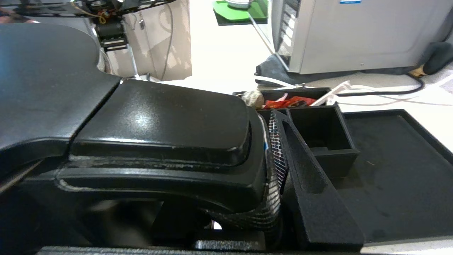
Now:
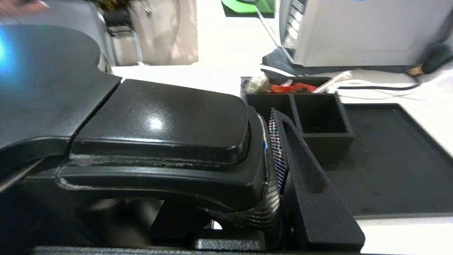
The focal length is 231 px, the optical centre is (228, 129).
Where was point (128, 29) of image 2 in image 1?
[123, 43]
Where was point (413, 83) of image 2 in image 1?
[417, 84]
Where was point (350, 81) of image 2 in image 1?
[350, 88]
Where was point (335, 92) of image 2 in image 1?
[335, 103]
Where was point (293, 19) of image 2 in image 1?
[287, 26]
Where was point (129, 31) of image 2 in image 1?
[124, 44]
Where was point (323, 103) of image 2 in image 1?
[323, 116]
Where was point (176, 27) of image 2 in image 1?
[170, 36]
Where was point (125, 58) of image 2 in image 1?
[121, 70]
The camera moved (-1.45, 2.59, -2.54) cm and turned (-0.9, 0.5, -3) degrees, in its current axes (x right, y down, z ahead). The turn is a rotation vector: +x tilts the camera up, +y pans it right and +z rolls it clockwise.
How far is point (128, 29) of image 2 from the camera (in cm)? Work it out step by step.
Match in image 1: (123, 43)
Lens distortion: small
Corrected for the turn = (123, 43) rotated by (0.9, -0.5, 3) degrees = (125, 33)
Parallax in y = 33 - 29 = 4 px, too small to triangulate
Depth by eye ~ 129.2 cm
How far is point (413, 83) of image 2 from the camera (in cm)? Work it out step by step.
Match in image 1: (417, 84)
Lens distortion: small
Corrected for the turn = (417, 84) rotated by (0.9, -0.5, 3) degrees = (416, 90)
Parallax in y = 90 - 83 = 7 px, too small to triangulate
Depth by eye ~ 58.3 cm
